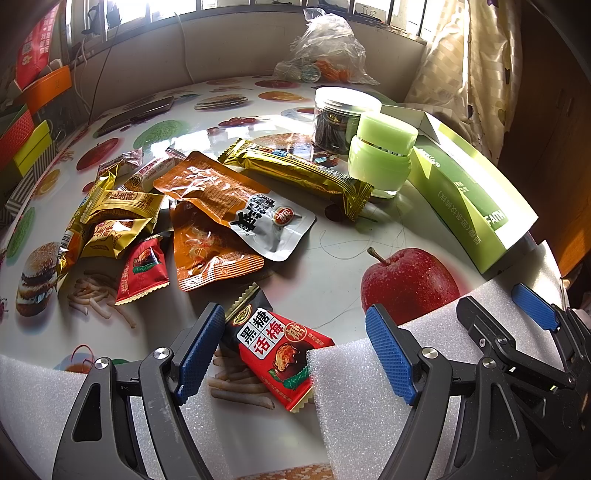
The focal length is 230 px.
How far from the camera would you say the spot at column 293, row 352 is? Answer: 96mm.
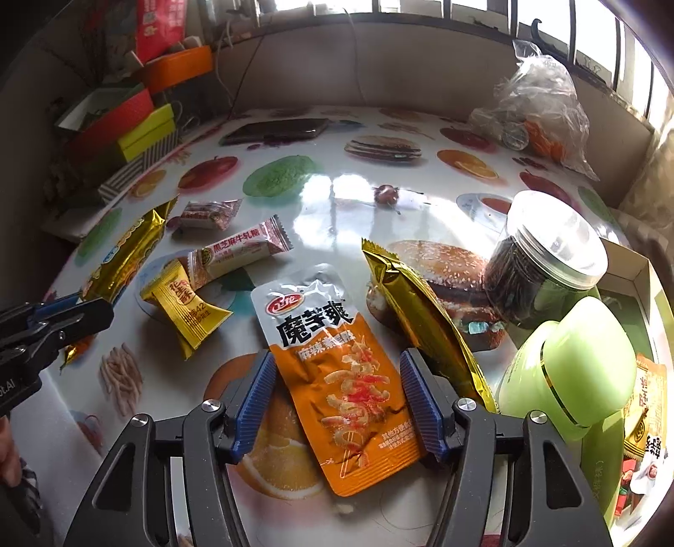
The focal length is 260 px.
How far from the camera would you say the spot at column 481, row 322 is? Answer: 135mm.
